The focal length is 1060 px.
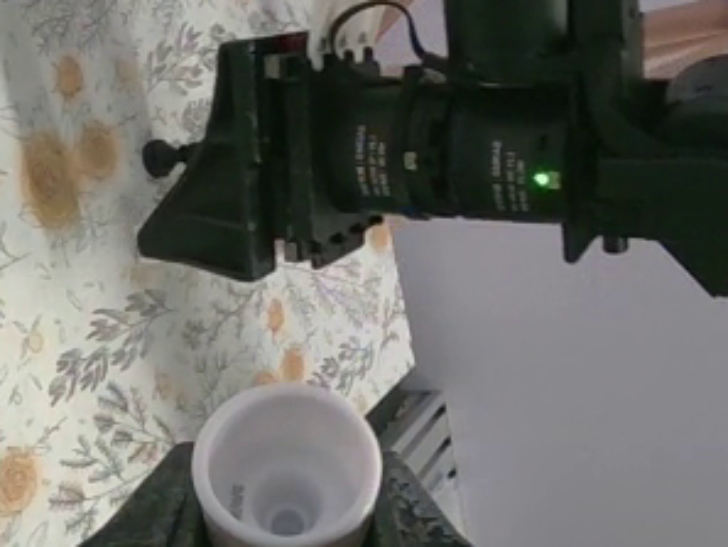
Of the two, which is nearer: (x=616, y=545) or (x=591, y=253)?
(x=591, y=253)

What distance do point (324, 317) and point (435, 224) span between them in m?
0.167

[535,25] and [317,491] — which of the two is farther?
[535,25]

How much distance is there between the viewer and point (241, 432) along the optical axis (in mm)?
114

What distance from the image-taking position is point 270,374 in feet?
2.185

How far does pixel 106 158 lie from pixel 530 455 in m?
0.508

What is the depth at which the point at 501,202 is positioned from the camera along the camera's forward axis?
1.381 feet

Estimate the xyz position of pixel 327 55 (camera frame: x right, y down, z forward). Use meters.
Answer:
(-0.016, -0.091, 0.448)

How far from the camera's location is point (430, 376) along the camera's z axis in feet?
3.000

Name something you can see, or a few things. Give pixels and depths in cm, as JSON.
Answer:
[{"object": "small white-topped tube", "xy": [288, 484], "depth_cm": 11.6}]

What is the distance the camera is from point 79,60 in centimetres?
52.4

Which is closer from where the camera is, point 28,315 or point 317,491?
point 317,491

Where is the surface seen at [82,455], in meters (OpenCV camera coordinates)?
(-0.137, 0.088, 0.500)

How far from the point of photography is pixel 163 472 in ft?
0.412

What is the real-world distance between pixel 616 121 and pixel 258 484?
0.303 meters

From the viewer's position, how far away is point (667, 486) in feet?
2.853

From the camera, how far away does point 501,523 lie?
37.04 inches

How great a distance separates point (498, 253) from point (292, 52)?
1.498 feet
